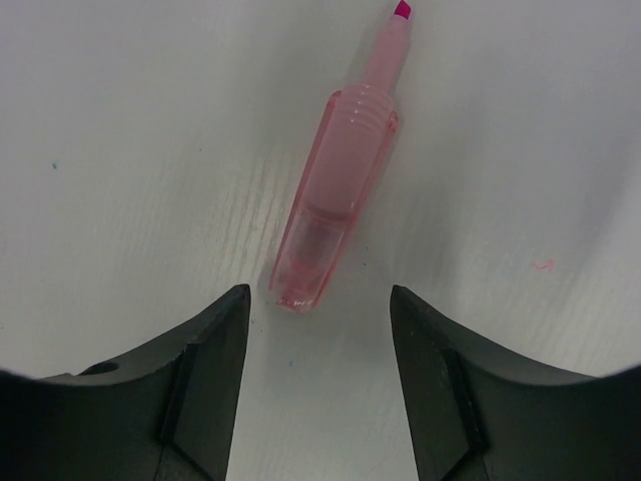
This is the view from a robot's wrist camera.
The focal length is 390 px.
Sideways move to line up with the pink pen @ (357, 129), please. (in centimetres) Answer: 1.3 centimetres to the right
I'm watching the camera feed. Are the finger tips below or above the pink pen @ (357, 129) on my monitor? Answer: Below
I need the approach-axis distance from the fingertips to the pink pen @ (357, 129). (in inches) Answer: About 1.5 inches
